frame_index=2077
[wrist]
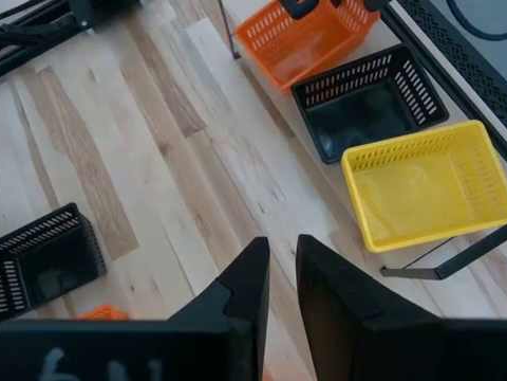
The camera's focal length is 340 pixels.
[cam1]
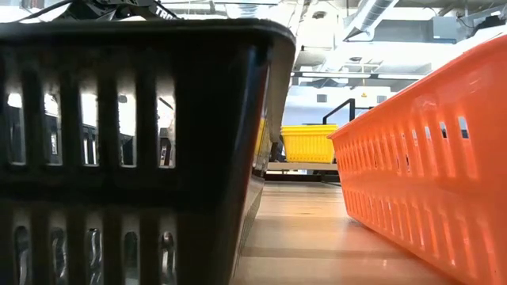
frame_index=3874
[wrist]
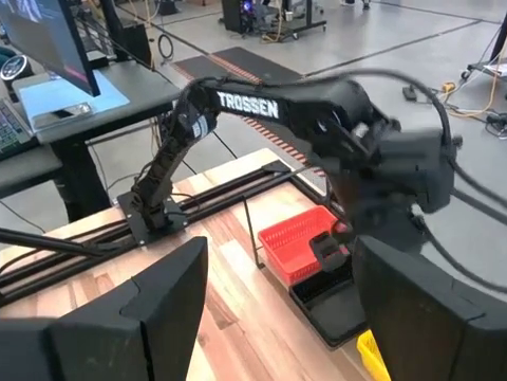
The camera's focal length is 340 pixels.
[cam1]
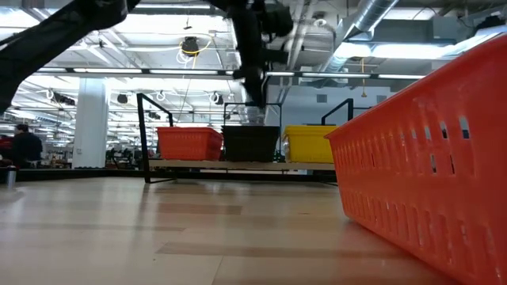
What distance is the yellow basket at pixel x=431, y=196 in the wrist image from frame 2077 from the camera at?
40.7 centimetres

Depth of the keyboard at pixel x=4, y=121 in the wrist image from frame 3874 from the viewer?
119.2 centimetres

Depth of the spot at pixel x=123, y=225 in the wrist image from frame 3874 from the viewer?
84.6 centimetres

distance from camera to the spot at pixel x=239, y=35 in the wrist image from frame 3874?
558.8 centimetres

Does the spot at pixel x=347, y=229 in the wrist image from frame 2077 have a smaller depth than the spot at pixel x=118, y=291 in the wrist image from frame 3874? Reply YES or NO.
NO

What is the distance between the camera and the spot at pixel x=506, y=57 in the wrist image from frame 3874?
353.3 centimetres

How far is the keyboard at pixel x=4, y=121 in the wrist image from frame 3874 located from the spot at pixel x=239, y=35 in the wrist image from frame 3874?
500.5 centimetres

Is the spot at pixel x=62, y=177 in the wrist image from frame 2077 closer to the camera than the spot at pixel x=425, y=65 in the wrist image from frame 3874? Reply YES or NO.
YES

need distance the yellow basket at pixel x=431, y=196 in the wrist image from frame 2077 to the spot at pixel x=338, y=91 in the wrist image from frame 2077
18.0 centimetres

